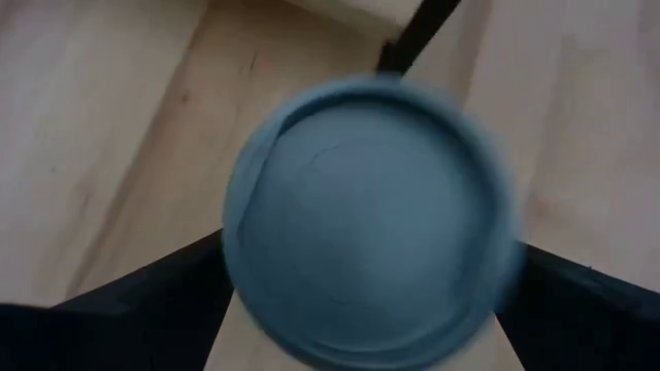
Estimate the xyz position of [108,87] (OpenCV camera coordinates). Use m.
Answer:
(-0.104, -0.047, 0.154)

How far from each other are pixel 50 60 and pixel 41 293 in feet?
0.34

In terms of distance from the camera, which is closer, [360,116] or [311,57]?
[360,116]

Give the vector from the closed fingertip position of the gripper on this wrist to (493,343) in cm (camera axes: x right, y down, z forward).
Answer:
(7.4, 6.1, 6.2)

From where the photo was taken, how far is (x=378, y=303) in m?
0.08

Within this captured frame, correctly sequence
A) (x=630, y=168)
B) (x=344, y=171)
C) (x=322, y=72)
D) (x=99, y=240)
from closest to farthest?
(x=344, y=171) → (x=99, y=240) → (x=322, y=72) → (x=630, y=168)

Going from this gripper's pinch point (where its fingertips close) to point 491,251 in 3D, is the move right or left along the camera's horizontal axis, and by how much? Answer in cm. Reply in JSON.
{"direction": "right", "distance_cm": 3.0}

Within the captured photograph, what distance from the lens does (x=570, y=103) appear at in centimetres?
20.1

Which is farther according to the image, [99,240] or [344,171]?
[99,240]

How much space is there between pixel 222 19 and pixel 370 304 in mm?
158

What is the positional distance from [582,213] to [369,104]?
17.5cm

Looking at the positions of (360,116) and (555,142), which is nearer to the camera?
(360,116)

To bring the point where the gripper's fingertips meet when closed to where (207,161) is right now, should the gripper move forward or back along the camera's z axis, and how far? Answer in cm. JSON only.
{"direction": "forward", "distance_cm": 4.7}

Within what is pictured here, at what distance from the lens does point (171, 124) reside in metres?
0.16

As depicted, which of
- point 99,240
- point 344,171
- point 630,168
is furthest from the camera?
point 630,168

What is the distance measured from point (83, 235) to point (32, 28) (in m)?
0.10

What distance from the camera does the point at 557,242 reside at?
0.610 feet

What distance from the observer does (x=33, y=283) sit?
0.451 ft

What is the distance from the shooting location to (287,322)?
7.7 centimetres

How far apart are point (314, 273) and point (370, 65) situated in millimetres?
133

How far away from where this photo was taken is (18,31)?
0.15 meters

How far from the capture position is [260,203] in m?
0.08

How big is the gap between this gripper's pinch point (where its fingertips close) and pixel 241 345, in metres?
0.08

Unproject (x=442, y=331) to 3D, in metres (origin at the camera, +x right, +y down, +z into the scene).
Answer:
(0.027, 0.034, 0.080)

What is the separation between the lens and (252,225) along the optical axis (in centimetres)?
8.0

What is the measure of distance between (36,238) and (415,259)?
0.515 feet

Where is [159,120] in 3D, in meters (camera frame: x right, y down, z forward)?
(-0.081, -0.032, 0.156)
